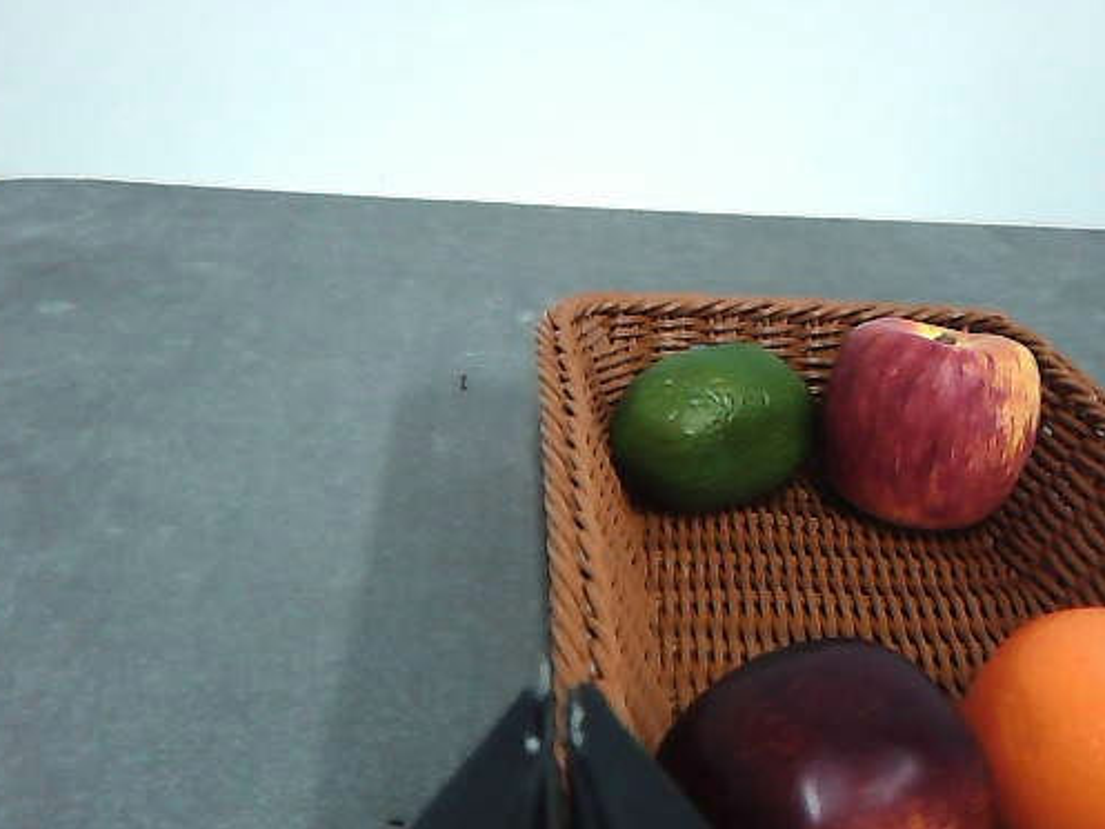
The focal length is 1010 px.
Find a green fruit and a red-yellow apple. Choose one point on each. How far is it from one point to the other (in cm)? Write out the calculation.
Green fruit: at (712, 421), depth ≈ 33.6 cm
Red-yellow apple: at (930, 407), depth ≈ 32.8 cm
Gap in the image plane ≈ 6.9 cm
Depth gap = 33.6 - 32.8 = 0.8 cm
Straight-line distance = sqrt(gap in the image plane^2 + depth gap^2) = sqrt(6.9^2 + 0.8^2) = 6.9 cm
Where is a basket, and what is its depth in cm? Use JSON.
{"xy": [663, 603], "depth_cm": 32.2}
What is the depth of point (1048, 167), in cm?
71.6
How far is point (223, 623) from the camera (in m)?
0.319
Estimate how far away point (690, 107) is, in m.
0.684
